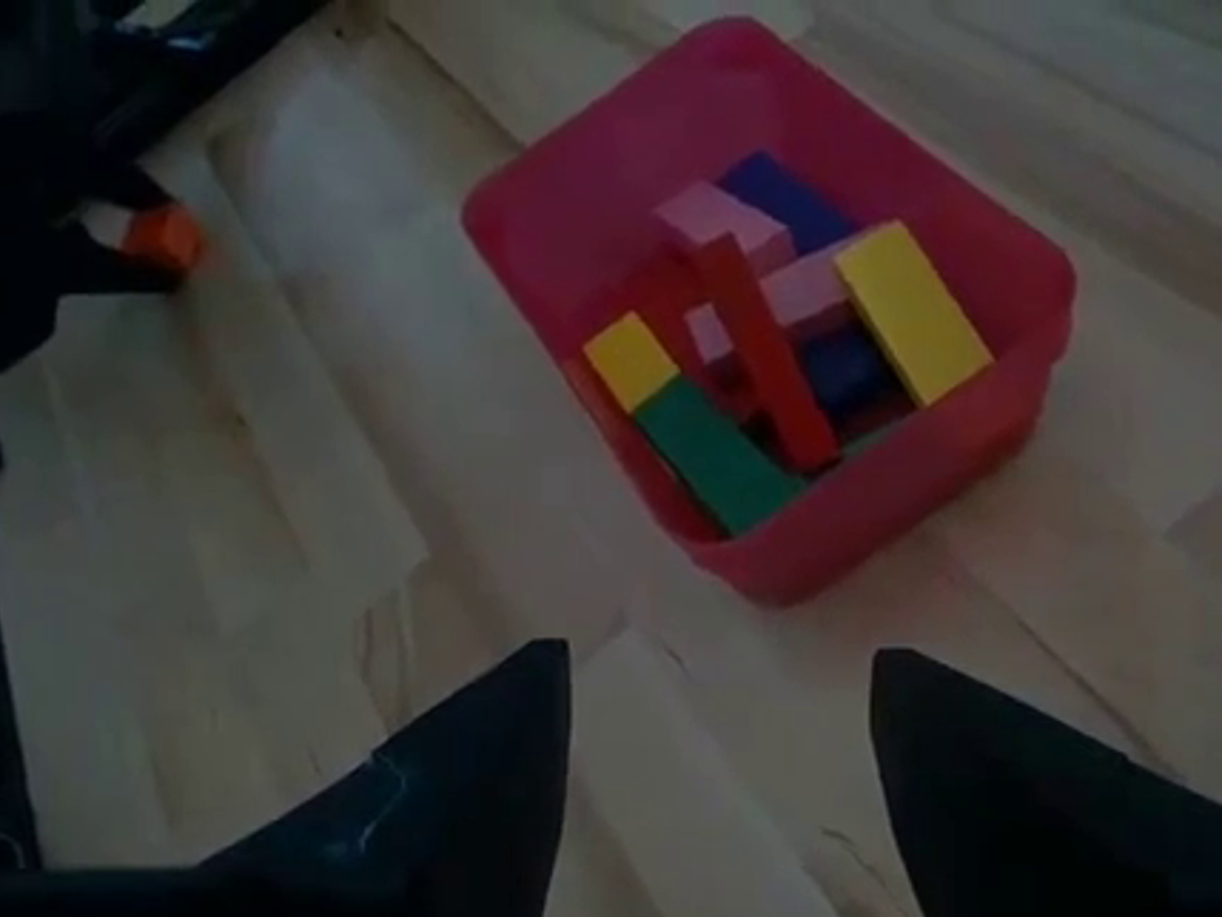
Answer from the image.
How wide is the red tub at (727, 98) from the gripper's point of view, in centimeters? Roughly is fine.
Around 14 cm across.

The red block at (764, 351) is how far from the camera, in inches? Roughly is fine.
Close to 11 in.

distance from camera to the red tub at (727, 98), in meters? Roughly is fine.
Approximately 0.35 m.

